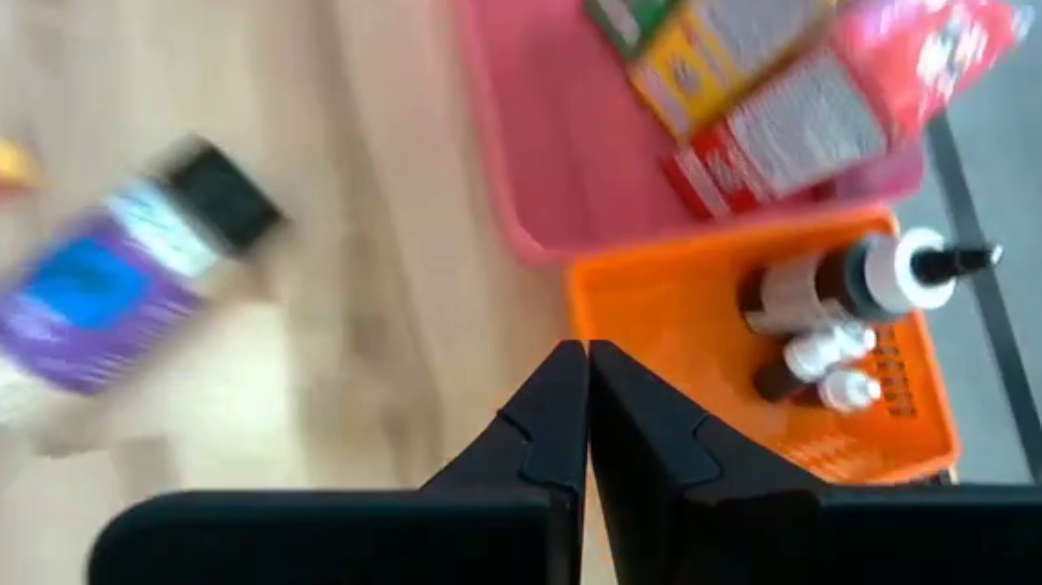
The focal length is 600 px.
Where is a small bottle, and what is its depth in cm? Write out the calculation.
Location: (891, 275)
Edge pixels: (865, 238), (876, 322)
Span in the image = sqrt((876 - 865)^2 + (322 - 238)^2) = 85 px
Actual span ≈ 3.2 cm
Distance = focal length * actual span / span in the image = 600 * 3.2 / 85 = 22.6 cm
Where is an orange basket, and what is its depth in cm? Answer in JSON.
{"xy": [651, 293], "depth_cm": 28.5}
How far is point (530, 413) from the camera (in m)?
0.07
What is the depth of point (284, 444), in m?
0.24
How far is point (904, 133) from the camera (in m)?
0.19
